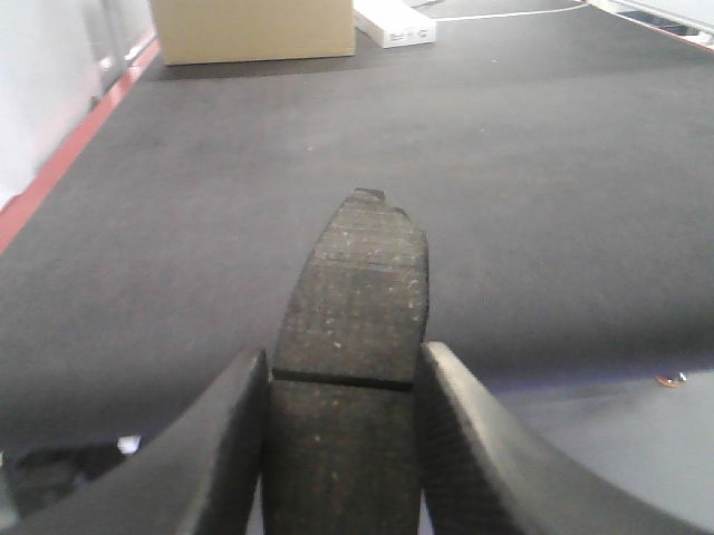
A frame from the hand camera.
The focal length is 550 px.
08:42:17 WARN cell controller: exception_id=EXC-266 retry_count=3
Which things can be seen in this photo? cardboard box, white boxy item, dark grey surface, grey-green object, gripper fingers
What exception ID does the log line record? The log line records exception ID EXC-266.
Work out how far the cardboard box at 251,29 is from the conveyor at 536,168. 78.7 centimetres.
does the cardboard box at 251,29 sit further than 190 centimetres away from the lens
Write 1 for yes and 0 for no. 0
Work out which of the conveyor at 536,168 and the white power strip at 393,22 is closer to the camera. The conveyor.
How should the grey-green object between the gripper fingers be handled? grip its sides gently but firmly
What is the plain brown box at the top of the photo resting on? It is resting on the wide dark grey surface.
